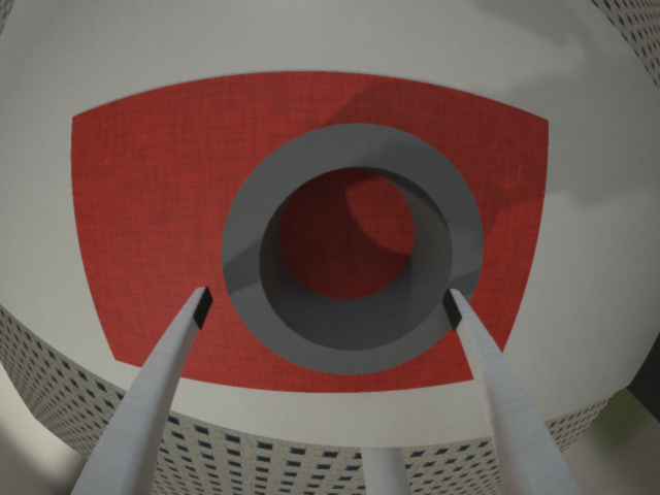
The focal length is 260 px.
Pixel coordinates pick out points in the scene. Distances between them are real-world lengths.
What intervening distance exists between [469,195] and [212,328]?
6.57 inches

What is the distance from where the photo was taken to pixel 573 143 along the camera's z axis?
0.129 m

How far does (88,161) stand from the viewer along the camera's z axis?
122 millimetres

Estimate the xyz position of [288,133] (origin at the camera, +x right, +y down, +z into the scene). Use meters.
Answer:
(-0.022, -0.059, 0.126)

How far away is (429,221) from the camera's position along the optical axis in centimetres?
11.4

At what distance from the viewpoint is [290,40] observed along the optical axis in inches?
4.43

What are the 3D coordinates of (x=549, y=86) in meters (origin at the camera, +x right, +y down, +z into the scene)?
(0.159, -0.117, 0.117)

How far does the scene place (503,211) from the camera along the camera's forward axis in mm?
141

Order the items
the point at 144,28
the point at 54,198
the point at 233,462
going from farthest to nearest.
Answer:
the point at 233,462 → the point at 54,198 → the point at 144,28

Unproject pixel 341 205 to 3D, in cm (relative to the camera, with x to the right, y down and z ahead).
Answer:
(0.6, -2.2, 13.8)

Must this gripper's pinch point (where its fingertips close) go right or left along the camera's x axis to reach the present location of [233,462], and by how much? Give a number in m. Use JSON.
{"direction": "left", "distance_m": 0.721}

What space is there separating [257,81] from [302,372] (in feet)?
0.610

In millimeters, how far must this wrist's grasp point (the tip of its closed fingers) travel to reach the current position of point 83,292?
221

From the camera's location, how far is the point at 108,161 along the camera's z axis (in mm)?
123

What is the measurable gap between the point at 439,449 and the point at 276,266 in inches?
83.66

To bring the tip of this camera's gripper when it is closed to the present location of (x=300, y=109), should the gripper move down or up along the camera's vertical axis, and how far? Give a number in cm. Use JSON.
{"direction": "up", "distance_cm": 9.0}

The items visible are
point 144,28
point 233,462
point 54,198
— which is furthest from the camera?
point 233,462

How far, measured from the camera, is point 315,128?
12.6 centimetres

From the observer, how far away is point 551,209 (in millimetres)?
144

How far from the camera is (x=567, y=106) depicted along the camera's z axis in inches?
4.74

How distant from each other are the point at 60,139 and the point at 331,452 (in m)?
1.885

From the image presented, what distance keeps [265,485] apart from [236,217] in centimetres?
254.7

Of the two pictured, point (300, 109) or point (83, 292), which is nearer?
point (300, 109)

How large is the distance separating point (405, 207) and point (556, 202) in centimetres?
12.7

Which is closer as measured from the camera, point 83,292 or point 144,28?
point 144,28

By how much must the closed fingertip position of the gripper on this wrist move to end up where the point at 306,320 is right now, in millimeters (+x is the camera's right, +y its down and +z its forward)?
(-10, 15, 21)

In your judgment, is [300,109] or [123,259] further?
[123,259]
